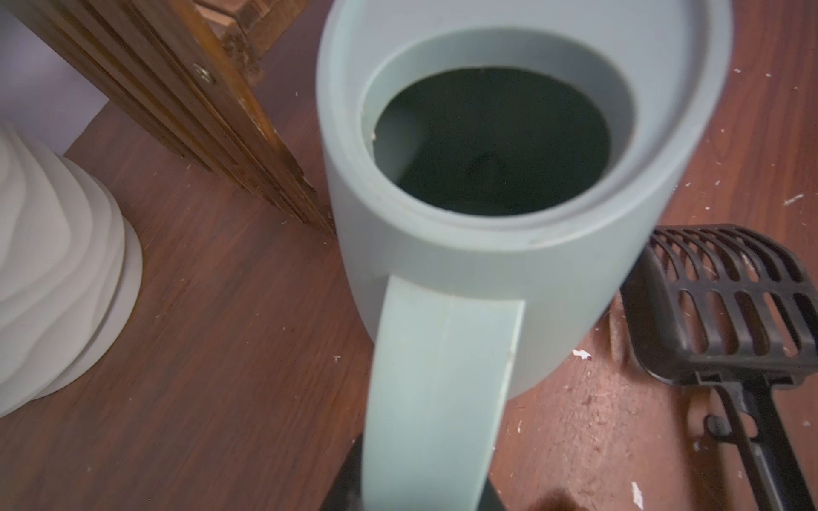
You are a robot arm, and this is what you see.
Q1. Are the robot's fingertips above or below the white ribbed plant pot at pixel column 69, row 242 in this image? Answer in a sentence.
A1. In the image, the robot's fingertips are below the white ribbed plant pot at pixel column 69, row 242.

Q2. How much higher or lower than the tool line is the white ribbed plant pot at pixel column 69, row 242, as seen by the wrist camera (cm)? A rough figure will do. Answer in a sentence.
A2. In the gripper's frame, the white ribbed plant pot sits relative to its pointing line, up or down, at 2 cm up.

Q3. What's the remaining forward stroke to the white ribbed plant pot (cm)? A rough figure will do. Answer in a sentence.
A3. The forward offset of the white ribbed plant pot from the gripper's fingertips along the gripper's axis is 11 cm.

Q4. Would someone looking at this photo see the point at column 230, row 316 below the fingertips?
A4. No.

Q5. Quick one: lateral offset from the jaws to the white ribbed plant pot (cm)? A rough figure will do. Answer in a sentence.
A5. Taken left-right from the claw, the white ribbed plant pot is located 22 cm left.

